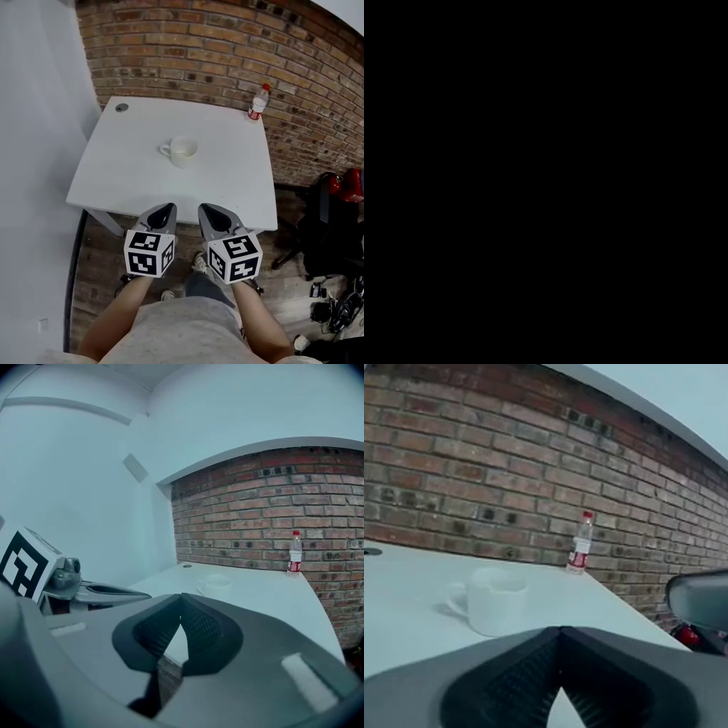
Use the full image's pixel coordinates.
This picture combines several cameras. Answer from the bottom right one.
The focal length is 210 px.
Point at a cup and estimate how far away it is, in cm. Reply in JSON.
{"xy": [497, 598], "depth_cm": 30.5}
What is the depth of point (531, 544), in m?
0.73
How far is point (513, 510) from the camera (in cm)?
68.8
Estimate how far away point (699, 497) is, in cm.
105.6
